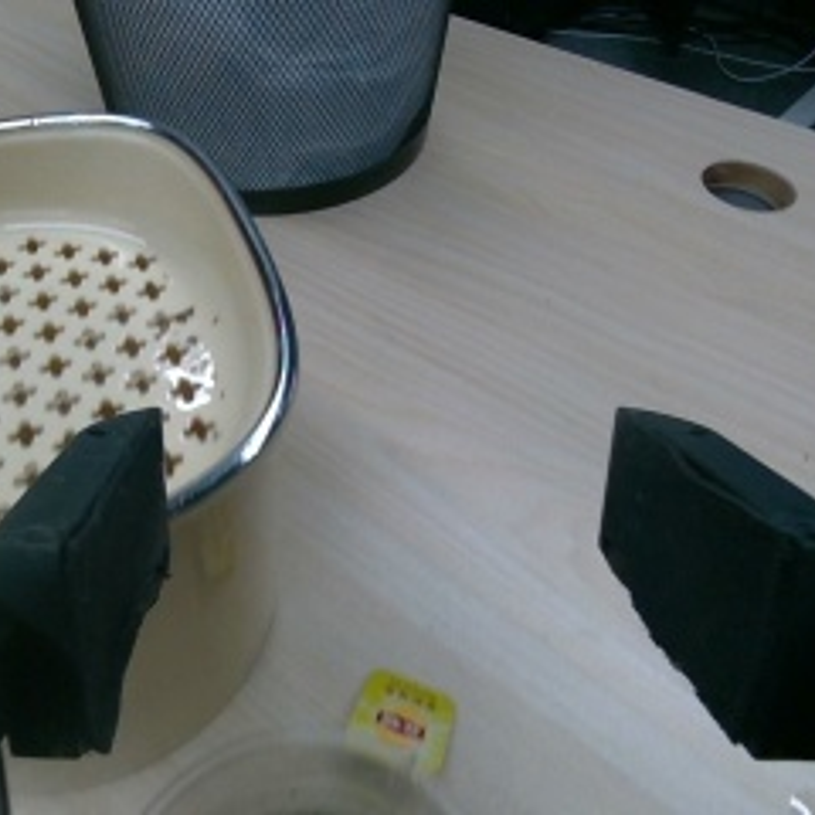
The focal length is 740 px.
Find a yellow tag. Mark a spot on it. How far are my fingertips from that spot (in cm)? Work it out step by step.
Where the fingertips would meet: at (379, 449), depth ≈ 11.2 cm
Yellow tag: at (395, 711), depth ≈ 22.7 cm
Forward = object depth − fingertip depth = 22.7 − 11.2 = 11.5 cm
Right of the fingertips ≈ 1.4 cm
Down from the fingertips ≈ 8.7 cm
Straight-line distance = √(forward² + right² + down²) = √(11.5² + 1.4² + 8.7²) = 14.5 cm
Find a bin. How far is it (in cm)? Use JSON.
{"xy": [266, 86], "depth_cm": 34.0}
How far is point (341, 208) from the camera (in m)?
0.40
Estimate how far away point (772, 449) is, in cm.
29.4
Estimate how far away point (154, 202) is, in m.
0.20
